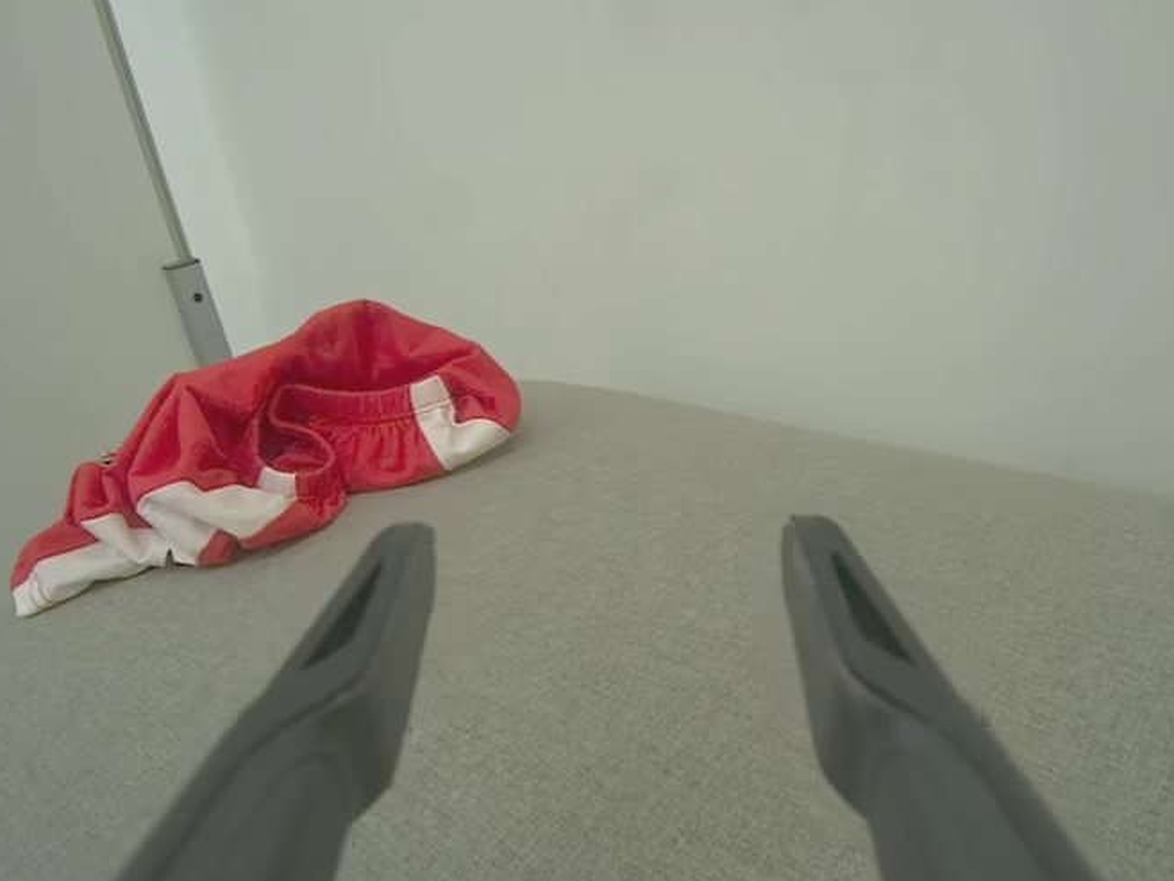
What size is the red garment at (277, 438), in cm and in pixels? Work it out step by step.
Actual span ~ 24.5 cm
Opposite edges: (24, 548), (483, 350)
Span in pixels = sqrt((483 - 24)**2 + (548 - 350)**2) = 500 px
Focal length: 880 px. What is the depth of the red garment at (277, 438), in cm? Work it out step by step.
Distance from the camera = focal length * actual span / span in pixels = 880 * 24.5 / 500 = 43.1 cm
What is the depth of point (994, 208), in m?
0.515
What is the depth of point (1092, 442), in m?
0.529
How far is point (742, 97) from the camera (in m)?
0.596
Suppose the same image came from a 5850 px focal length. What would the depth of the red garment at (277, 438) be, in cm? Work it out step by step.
Distance from the camera = focal length * actual span / span in pixels = 5850 * 24.5 / 500 = 286.6 cm
